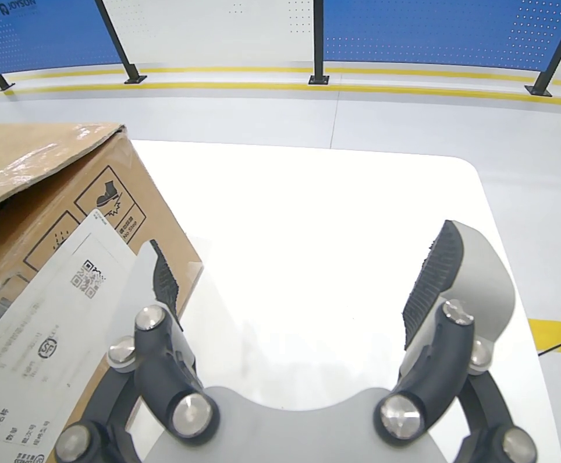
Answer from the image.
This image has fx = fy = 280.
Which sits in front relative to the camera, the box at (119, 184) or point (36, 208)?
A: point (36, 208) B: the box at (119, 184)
A

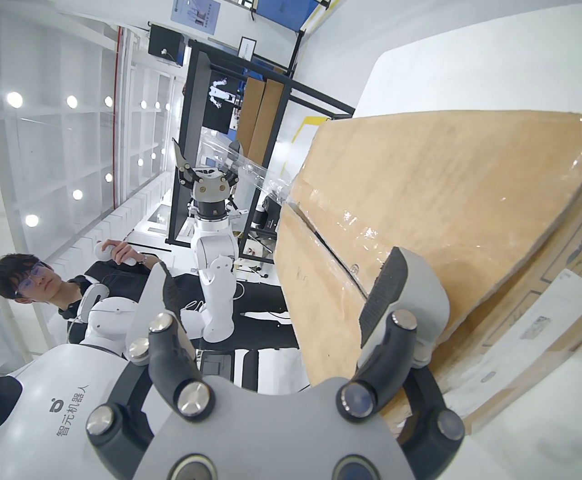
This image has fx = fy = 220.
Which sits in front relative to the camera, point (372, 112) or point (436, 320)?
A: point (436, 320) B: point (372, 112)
A

